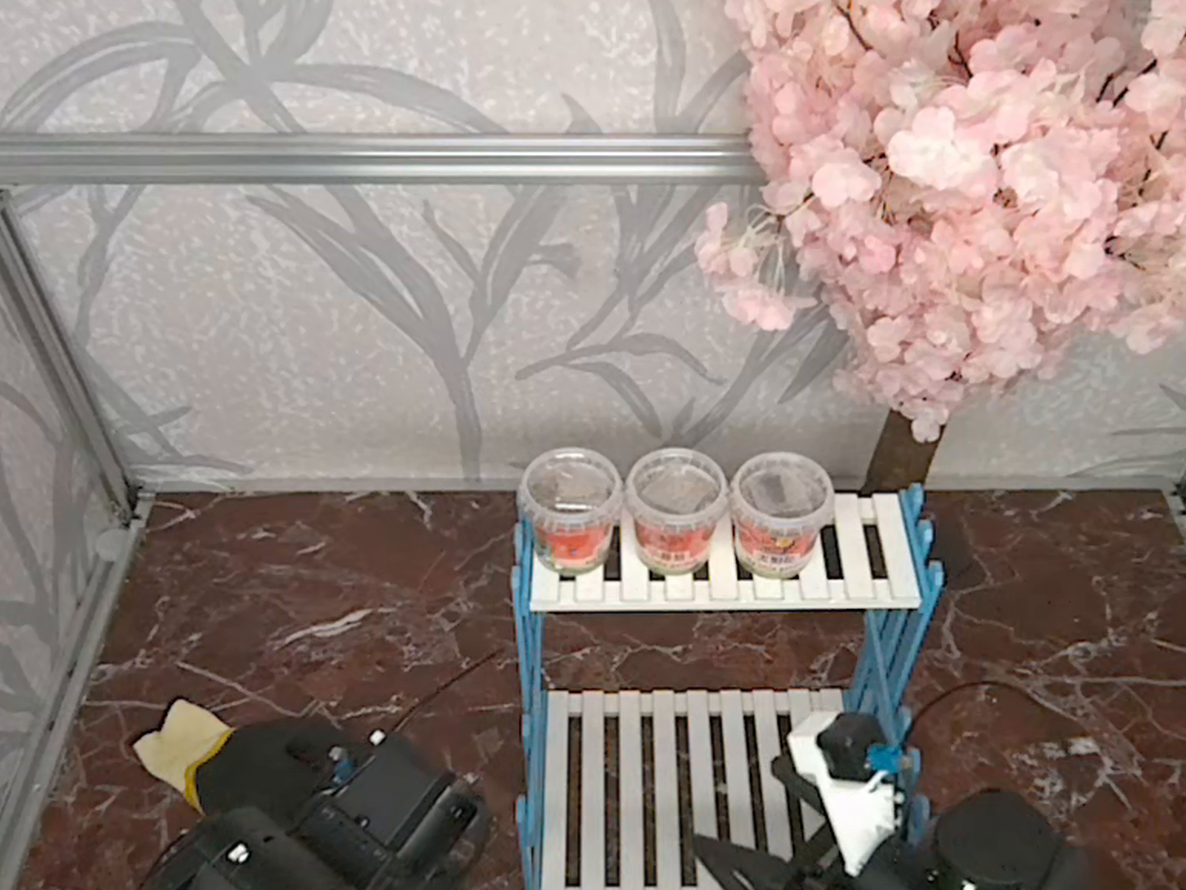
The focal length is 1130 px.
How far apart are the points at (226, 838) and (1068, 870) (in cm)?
40.7
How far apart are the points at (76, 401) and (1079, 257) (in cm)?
93.3
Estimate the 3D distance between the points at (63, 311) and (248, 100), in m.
0.298
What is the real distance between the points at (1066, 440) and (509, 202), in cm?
65.9
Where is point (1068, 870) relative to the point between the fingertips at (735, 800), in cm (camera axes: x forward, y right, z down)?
-18.6, 14.5, 0.0
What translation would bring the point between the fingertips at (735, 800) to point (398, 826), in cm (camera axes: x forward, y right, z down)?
-18.2, -18.9, -2.1
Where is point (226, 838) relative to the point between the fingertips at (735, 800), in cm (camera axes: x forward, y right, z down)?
-23.1, -25.8, -2.6
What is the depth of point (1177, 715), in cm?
104.9
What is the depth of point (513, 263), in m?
1.065
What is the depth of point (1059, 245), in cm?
72.3
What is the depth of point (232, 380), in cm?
116.6
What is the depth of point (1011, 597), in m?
1.151
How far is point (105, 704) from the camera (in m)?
1.059
